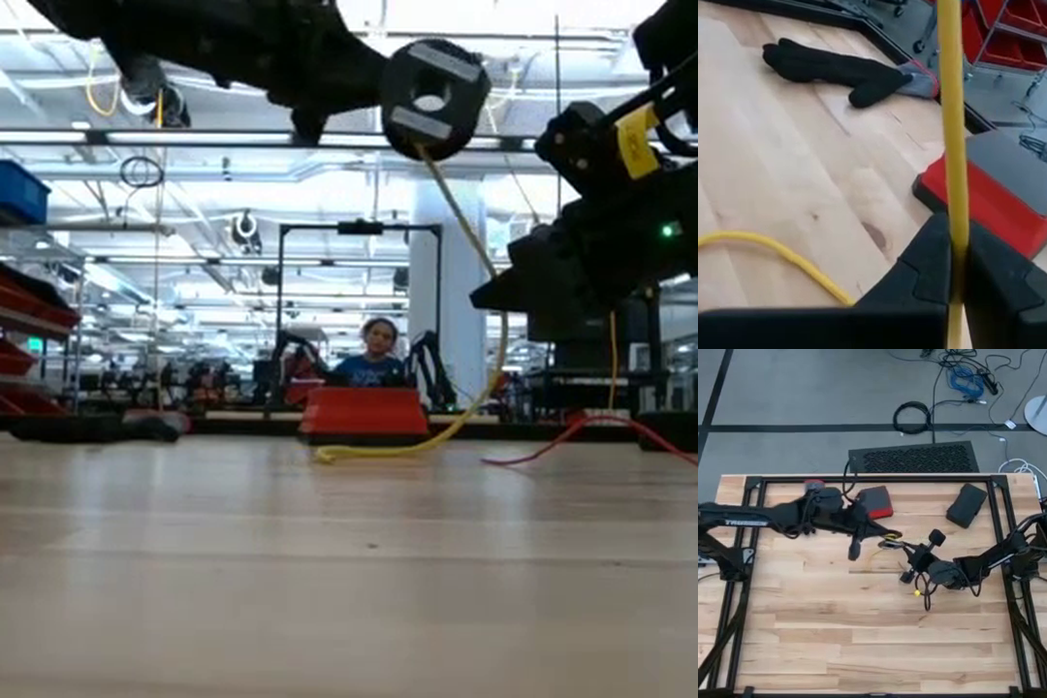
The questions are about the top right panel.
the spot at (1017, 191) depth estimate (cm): 26.1
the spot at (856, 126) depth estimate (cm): 37.0
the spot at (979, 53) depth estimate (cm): 283.9
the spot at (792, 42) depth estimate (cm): 45.0
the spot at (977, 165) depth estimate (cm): 27.3
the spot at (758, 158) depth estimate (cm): 28.3
